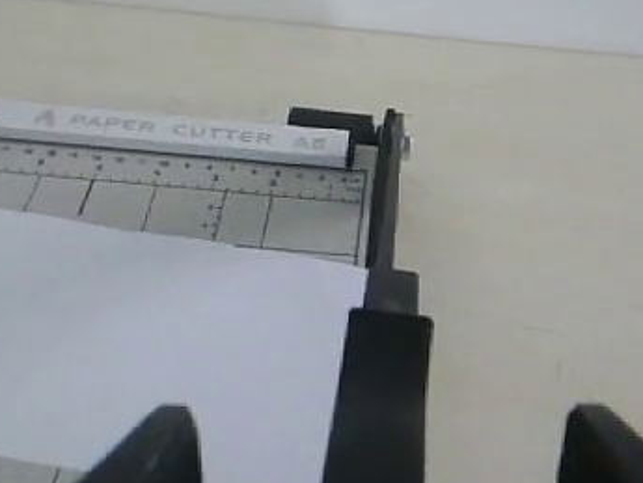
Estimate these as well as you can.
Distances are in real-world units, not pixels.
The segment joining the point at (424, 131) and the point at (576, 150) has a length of 8 centimetres.
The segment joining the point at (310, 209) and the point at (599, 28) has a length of 23 centimetres.
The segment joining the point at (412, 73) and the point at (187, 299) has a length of 22 centimetres.
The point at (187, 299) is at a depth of 37 centimetres.
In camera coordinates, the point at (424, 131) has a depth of 48 centimetres.
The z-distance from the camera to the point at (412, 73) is 52 centimetres.
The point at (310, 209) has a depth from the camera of 40 centimetres.
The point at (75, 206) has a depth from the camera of 40 centimetres.
